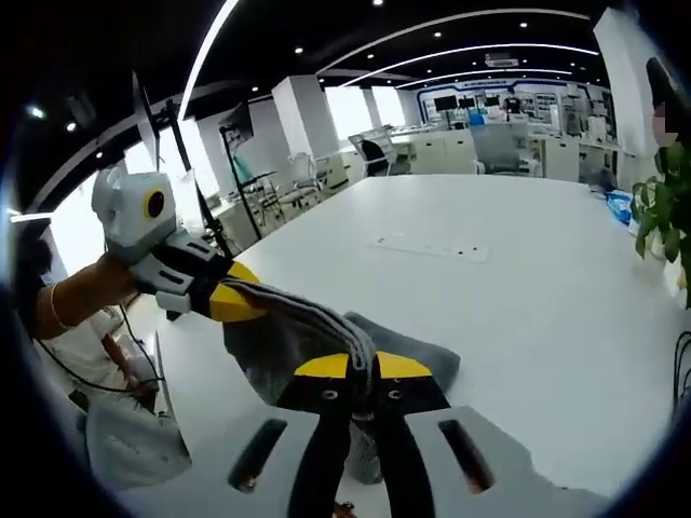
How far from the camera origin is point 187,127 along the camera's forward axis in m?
3.301

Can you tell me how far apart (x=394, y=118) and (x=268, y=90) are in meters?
3.808

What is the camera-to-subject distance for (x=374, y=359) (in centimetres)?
10.6

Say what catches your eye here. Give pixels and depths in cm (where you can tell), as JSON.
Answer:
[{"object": "towel", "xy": [313, 321], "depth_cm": 15.2}, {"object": "table", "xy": [518, 270], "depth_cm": 32.7}, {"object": "plant", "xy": [664, 210]}]

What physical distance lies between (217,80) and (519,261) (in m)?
4.657

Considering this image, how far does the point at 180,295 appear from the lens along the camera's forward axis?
0.458 feet

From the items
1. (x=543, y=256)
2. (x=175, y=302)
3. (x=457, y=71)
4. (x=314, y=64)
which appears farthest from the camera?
(x=457, y=71)

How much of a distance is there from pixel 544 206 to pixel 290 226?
862 millimetres

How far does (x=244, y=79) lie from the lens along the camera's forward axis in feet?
9.867

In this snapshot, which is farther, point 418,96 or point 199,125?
point 418,96

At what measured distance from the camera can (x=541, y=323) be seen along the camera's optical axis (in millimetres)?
227

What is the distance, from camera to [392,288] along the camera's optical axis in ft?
1.283

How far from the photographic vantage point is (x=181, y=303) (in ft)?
0.455

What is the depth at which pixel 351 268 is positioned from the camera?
0.484m

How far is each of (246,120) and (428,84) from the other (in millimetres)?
6693

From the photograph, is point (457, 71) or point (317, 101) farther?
point (457, 71)

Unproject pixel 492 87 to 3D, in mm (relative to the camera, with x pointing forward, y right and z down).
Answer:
(4153, 3722, -4493)

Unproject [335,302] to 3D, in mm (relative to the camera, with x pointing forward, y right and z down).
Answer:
(400, -37, 89)
